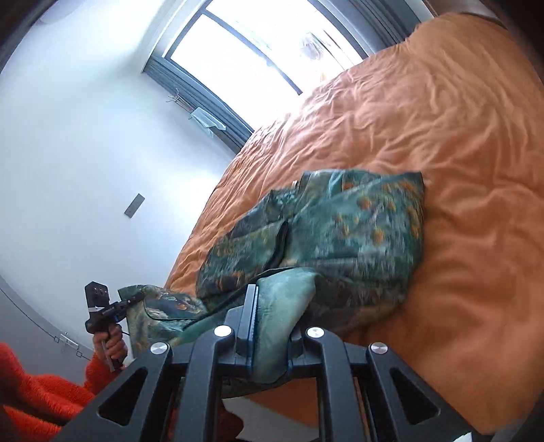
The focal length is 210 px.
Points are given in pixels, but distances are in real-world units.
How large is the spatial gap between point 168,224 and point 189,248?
1.30 m

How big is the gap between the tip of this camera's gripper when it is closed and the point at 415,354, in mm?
193

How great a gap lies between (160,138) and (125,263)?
1.58 meters

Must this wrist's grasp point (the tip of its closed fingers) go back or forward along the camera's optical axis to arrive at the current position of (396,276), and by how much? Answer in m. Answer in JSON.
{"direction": "forward", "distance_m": 0.071}

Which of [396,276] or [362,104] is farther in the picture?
[362,104]

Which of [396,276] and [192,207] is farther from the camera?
[192,207]

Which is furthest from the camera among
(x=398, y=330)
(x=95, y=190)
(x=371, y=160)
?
(x=95, y=190)

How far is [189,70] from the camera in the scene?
2214mm

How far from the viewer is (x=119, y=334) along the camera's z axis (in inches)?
14.54

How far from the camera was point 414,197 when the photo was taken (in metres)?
0.25

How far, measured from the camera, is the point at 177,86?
2179mm

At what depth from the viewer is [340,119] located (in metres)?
0.64

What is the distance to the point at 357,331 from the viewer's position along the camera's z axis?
0.23m

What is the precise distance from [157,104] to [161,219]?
1.70m

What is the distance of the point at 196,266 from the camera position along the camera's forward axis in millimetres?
759

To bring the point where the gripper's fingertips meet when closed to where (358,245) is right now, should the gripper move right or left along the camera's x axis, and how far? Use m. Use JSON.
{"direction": "right", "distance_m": 0.116}

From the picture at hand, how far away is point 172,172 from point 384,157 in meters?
2.35

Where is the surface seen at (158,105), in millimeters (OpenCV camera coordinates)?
(-1489, -1793, 2181)

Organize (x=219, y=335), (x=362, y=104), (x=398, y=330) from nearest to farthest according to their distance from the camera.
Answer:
1. (x=219, y=335)
2. (x=398, y=330)
3. (x=362, y=104)

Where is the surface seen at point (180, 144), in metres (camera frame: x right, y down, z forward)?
(-1.125, -1.190, 2.363)

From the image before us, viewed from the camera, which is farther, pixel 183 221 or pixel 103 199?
pixel 183 221

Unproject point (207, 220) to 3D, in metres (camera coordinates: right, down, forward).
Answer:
(-0.299, -0.077, 1.017)

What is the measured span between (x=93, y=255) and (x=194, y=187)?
1.44m

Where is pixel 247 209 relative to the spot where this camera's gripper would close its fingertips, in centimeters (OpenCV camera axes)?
(-7.0, -13.0, 60.0)

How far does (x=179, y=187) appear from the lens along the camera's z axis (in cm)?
223.4

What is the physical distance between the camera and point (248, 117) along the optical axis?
2717 mm

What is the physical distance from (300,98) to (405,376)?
162.5 cm
